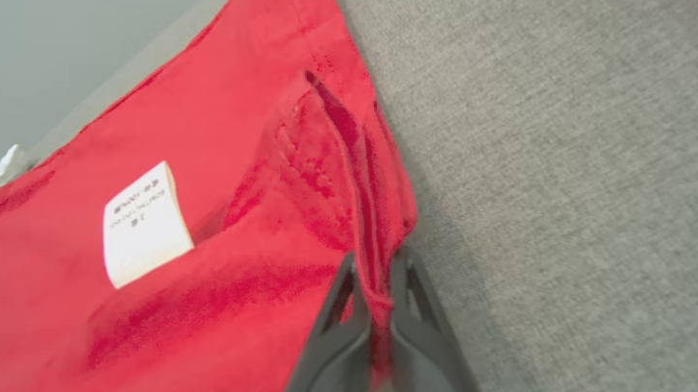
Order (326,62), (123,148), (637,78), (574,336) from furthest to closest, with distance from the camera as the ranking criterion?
1. (123,148)
2. (326,62)
3. (637,78)
4. (574,336)

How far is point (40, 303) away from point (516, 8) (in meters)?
0.230

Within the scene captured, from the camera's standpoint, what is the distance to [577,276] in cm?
10.9

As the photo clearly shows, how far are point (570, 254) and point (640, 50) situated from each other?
2.42 inches

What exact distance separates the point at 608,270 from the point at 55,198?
27.3cm

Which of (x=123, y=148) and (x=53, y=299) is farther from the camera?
(x=123, y=148)

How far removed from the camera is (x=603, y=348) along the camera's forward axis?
0.100m

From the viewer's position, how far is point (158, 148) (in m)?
0.228

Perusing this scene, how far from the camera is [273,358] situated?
0.370ft

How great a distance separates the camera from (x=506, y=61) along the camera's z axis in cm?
15.0

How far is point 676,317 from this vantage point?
0.313 feet

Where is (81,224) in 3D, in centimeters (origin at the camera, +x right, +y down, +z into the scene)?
(-12.8, 1.4, 22.8)

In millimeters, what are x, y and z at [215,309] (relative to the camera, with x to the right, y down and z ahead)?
(-36, 31, 127)

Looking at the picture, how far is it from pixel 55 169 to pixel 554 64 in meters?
0.277

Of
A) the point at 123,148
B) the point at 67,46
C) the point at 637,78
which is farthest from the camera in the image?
the point at 67,46

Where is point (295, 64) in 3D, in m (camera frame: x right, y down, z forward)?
(-0.021, -0.052, 0.191)

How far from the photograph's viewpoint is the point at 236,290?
0.124 meters

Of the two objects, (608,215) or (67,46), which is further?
(67,46)

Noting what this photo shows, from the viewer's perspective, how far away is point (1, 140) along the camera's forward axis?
0.756 m

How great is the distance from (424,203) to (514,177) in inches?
1.06

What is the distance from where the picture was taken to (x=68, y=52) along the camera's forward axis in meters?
0.686

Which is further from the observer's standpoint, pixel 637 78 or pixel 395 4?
pixel 395 4

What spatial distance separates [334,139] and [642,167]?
7.5 cm
